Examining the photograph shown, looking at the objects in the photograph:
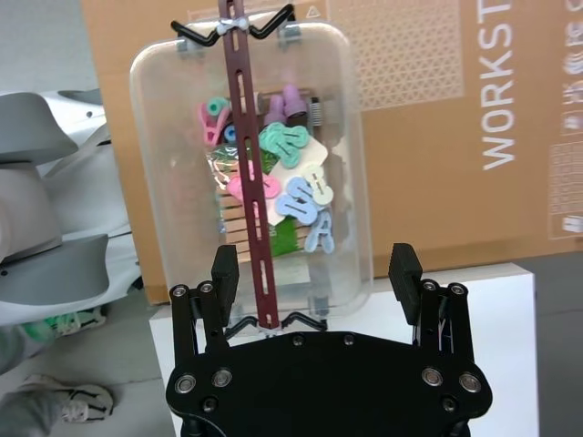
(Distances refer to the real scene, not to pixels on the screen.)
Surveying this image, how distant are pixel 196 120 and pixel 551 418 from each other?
1352 millimetres

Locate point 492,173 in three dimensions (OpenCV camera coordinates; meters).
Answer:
(0.260, -0.059, 0.455)

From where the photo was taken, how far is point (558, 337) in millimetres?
1046

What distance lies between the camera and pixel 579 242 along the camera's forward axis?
46.7cm

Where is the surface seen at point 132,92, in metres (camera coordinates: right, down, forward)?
(-0.131, -0.105, 0.295)

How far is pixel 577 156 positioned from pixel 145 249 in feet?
1.913

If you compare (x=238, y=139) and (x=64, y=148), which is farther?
(x=64, y=148)

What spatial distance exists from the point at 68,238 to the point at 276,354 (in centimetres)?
63.2

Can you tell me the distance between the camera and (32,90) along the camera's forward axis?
3.177 ft

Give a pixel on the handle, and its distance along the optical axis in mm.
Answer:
(248, 164), 284 mm

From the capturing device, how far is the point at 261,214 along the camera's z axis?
11.54 inches

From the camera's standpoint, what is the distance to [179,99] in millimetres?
367

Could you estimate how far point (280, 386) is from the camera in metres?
0.108

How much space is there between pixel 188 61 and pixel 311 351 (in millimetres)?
285

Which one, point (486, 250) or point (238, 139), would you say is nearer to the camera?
point (238, 139)

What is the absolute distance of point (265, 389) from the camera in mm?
107

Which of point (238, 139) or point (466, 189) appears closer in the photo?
point (238, 139)

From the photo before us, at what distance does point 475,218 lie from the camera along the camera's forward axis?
1.530ft
